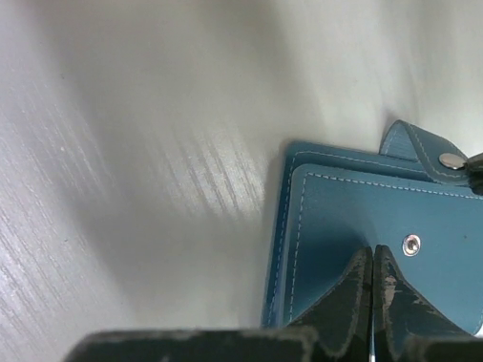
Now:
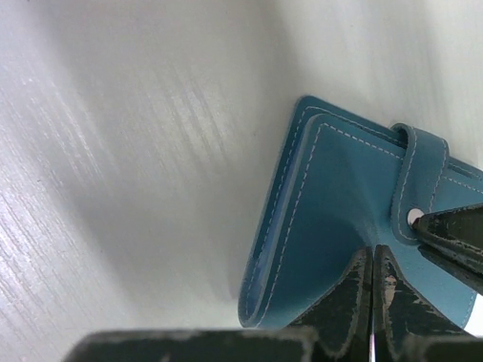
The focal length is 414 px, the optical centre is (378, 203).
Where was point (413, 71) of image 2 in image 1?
[413, 118]
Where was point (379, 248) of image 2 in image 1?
on the gripper
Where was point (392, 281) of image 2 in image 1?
on the gripper
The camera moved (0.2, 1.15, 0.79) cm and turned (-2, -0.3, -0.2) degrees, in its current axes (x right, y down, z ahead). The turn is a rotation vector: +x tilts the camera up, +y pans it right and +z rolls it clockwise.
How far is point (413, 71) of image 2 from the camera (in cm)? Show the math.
Match in image 1: (413, 118)
Lens distortion: small
With the camera's turn undone = (413, 118) rotated by (2, 0.3, 0.2) degrees = (416, 103)
Shift in y = 103 - 71 = 32 px
Pixels from centre = 103 - 203 = -100 px
Depth = (focal length * move down - pixels from centre * move ahead) / shift = (414 * 1.15 - (-100) * 0.79) / 32 = (476.1 - (-79)) / 32 = 555.1 / 32 = 17.3 cm
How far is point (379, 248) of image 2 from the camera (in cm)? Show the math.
Match in image 1: it moves with the camera, so can't triangulate
Estimated depth ≈ 13.7 cm
